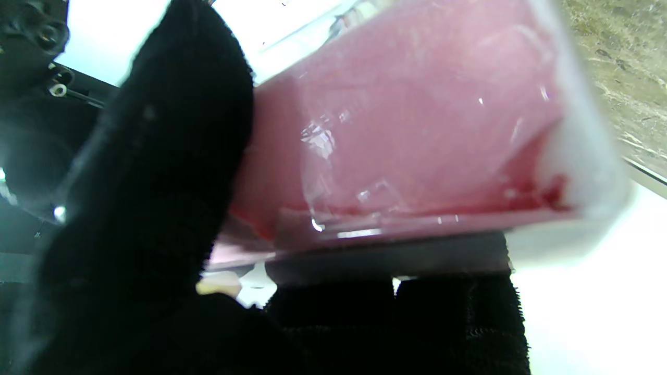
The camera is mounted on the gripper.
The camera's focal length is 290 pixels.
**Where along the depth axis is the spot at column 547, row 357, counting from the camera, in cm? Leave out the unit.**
44.2

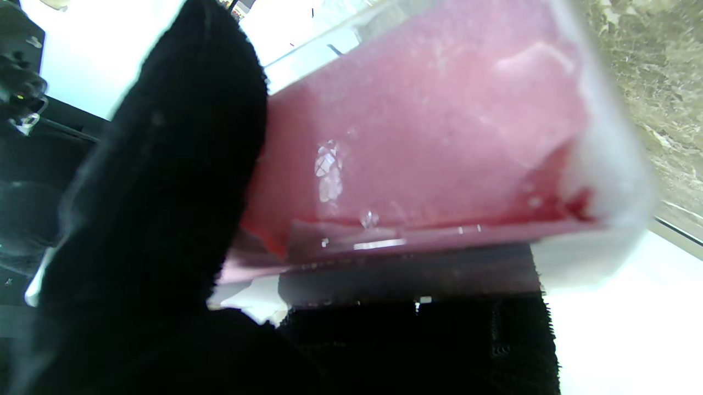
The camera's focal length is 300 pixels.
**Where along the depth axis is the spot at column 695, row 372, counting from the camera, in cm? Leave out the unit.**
35.5

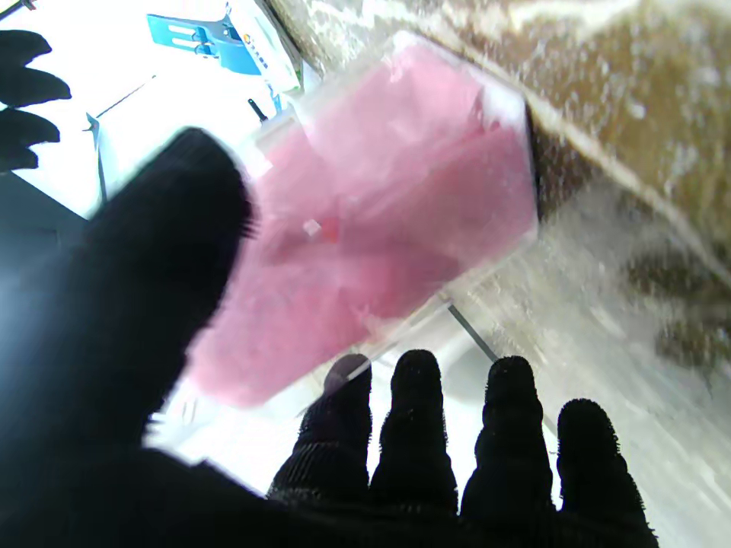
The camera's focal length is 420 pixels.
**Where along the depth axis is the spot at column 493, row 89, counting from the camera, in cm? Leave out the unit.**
9.9

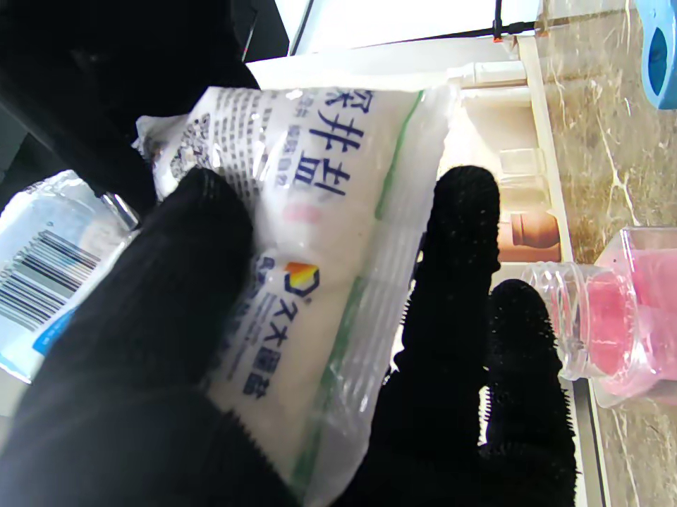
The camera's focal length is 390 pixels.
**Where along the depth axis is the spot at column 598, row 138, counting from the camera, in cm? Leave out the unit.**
47.1

